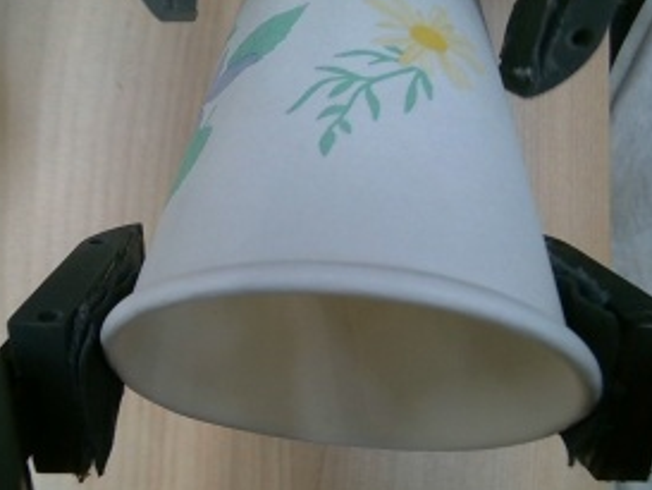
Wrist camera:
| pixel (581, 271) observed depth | 3.1 in |
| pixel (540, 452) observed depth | 8.5 in |
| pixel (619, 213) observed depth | 9.8 in |
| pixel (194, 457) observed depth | 7.3 in |
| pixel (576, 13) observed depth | 3.6 in |
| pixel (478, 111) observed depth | 2.6 in |
